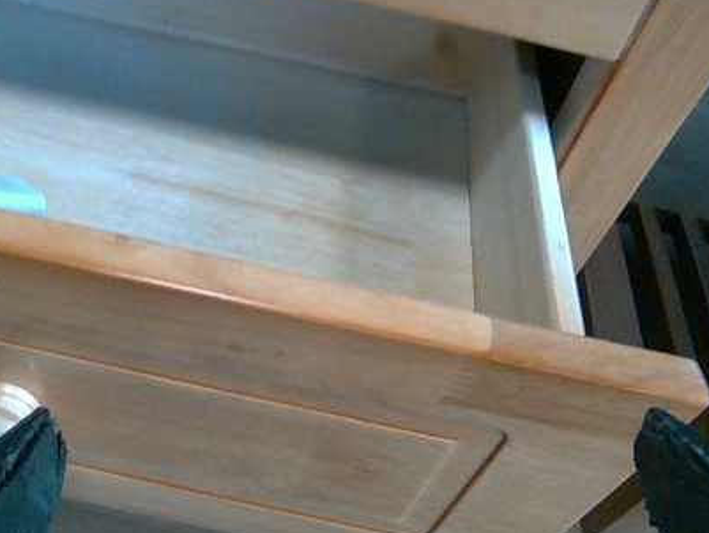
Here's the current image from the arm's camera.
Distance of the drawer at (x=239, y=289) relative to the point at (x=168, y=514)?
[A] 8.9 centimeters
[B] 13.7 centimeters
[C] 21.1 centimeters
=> B
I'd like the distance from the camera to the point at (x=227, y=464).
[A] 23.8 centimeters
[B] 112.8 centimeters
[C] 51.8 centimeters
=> A
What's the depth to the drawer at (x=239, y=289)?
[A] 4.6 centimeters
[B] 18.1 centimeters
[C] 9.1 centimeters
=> B
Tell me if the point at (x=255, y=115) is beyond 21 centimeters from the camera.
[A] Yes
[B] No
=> A
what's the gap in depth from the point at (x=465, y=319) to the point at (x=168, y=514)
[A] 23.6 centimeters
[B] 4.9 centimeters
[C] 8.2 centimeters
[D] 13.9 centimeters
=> C
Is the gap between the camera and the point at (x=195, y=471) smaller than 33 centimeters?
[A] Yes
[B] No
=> A
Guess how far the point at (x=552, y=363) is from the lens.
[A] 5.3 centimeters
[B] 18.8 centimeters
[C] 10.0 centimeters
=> B
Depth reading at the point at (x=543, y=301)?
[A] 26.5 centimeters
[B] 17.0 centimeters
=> A
